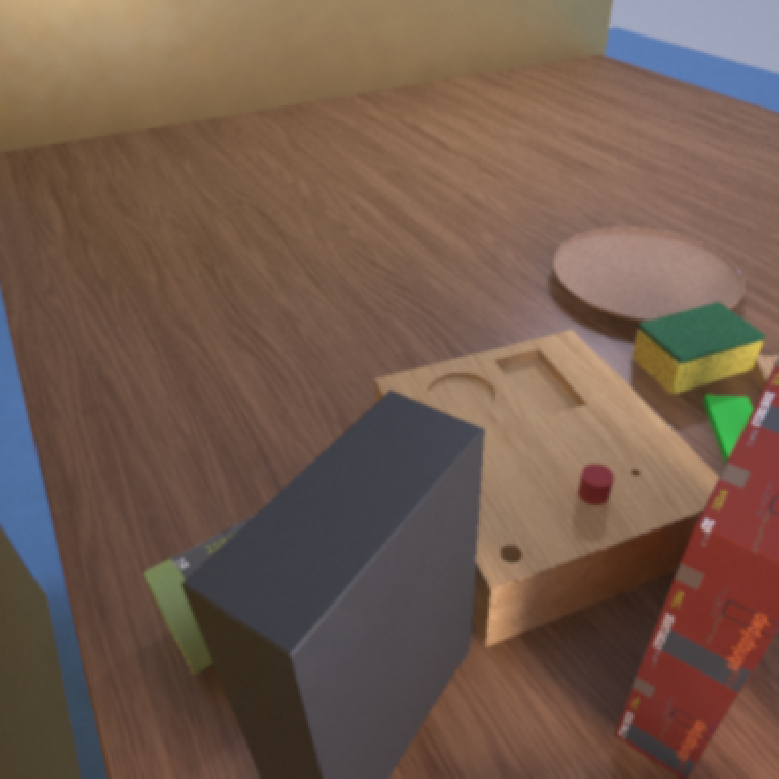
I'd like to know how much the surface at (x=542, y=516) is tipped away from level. 0°
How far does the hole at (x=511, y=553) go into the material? 15mm
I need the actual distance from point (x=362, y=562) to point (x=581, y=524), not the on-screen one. 195mm
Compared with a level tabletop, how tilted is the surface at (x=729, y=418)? 0°
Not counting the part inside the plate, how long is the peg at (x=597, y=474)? 16mm
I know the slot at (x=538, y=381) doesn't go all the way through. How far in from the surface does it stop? 9mm
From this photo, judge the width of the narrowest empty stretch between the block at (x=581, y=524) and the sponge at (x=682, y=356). 74mm
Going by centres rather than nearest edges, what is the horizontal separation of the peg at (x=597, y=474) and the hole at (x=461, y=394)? 120mm
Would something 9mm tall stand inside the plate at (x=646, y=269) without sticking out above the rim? yes
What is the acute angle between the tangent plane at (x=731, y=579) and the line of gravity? 0°
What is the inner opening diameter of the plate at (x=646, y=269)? 189mm
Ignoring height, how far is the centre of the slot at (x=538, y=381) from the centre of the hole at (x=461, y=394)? 59mm
